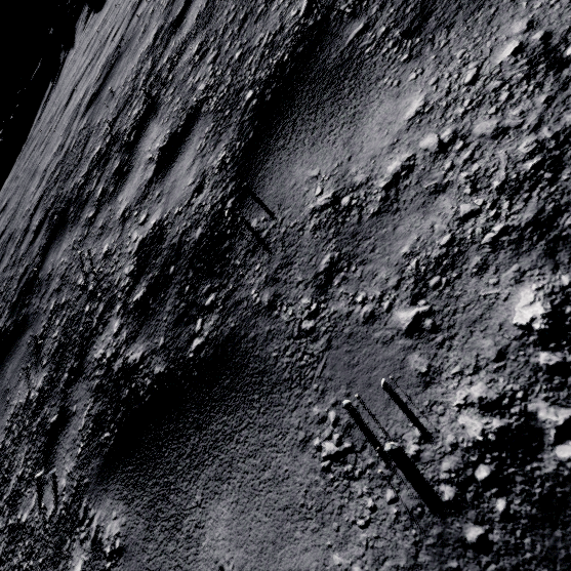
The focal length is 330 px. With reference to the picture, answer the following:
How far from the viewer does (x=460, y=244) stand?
2.92 ft

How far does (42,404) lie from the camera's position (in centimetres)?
280

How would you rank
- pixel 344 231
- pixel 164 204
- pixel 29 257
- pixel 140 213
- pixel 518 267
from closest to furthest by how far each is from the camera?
pixel 518 267
pixel 344 231
pixel 164 204
pixel 140 213
pixel 29 257

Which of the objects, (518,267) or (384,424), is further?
(384,424)

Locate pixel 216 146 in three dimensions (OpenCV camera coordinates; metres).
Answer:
(-0.42, -0.86, 2.03)

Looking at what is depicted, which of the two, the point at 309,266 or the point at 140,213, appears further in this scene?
the point at 140,213

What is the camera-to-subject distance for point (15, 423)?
3158 mm

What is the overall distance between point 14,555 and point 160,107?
367 centimetres

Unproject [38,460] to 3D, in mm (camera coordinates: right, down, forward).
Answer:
(-1890, 1342, 2490)

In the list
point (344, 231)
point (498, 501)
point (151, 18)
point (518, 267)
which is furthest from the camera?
point (151, 18)

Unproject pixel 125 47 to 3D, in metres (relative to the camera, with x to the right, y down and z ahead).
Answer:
(-2.39, -3.56, 4.93)

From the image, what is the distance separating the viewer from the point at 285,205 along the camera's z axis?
143cm

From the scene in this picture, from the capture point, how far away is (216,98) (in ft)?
7.34

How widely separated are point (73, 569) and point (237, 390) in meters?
1.49

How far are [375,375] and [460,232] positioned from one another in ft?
1.52

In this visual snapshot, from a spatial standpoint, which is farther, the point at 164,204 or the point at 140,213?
the point at 140,213

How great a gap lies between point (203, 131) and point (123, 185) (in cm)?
128

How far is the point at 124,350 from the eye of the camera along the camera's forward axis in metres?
2.06

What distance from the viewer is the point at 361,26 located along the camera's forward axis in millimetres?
1445

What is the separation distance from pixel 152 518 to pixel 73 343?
1.85 m

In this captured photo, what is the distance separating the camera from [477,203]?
2.93 ft

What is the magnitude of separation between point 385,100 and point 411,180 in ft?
1.28

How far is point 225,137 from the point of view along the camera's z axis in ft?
6.54
